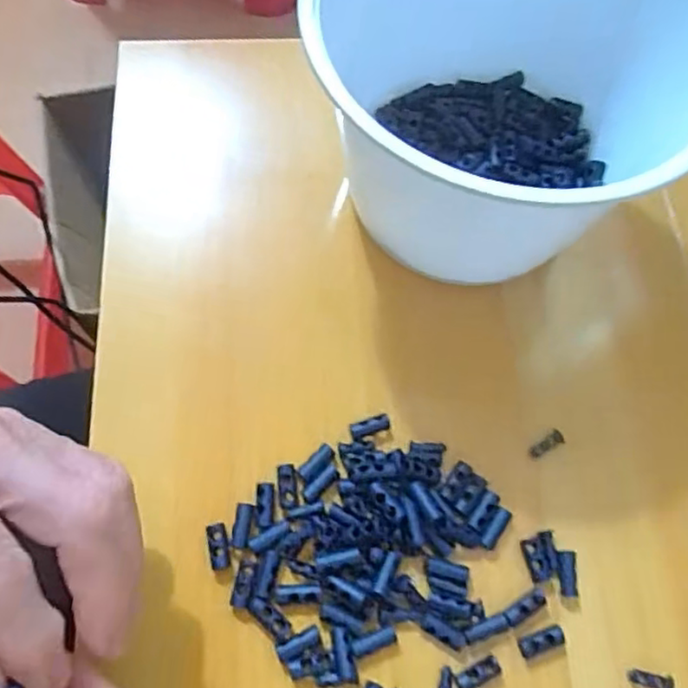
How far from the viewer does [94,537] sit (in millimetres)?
192

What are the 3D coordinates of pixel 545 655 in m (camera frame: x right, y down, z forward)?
(0.082, 0.126, 0.265)

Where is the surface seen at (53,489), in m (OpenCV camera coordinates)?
(-0.086, 0.043, 0.193)

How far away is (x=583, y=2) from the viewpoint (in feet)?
1.01

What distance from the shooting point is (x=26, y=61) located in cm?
117.7

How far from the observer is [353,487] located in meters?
0.28

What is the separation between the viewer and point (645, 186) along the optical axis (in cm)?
21.2

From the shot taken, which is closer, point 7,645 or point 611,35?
point 7,645

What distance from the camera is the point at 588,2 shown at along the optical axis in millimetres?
307

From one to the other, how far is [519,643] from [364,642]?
0.06 metres

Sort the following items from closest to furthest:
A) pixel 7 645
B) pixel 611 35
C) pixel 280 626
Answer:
pixel 7 645 → pixel 280 626 → pixel 611 35

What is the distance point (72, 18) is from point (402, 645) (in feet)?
3.79

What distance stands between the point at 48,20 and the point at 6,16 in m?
0.13

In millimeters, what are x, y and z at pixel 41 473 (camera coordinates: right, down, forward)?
(-90, 38, 194)

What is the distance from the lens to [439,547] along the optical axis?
27.5 cm

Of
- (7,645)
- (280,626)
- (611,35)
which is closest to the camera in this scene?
(7,645)

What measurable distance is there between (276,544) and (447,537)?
0.07m

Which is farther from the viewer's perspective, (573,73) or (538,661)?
(573,73)

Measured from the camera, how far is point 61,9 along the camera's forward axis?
1081 millimetres

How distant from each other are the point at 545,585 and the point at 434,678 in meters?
0.06

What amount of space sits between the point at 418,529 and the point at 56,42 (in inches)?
45.51

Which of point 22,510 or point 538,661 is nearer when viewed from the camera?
point 22,510

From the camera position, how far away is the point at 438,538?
27.5 centimetres
